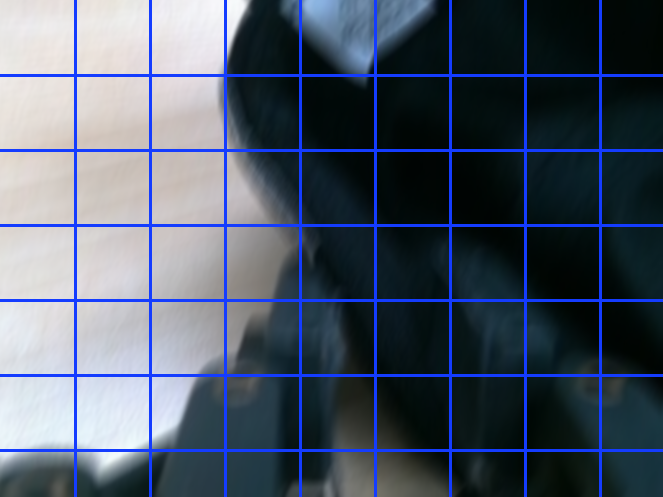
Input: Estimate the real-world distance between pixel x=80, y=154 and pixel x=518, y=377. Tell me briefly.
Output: Roughly 119 mm in a straight line.
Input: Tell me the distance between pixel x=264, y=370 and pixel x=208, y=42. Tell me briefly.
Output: Approximately 133 mm.
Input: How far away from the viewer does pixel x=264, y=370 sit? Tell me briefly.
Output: Roughly 70 mm.
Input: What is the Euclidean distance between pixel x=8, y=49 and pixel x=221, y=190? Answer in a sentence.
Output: My estimate is 74 mm.
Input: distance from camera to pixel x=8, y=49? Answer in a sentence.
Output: The camera is 154 mm from pixel x=8, y=49.
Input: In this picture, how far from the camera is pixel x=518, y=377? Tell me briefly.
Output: Roughly 73 mm from the viewpoint.
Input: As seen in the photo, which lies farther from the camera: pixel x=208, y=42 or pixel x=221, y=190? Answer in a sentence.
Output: Pixel x=208, y=42 lies farther out.
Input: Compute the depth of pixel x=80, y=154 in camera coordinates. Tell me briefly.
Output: Approximately 141 mm.
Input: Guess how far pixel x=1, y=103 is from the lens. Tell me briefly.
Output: Estimated at 144 mm.
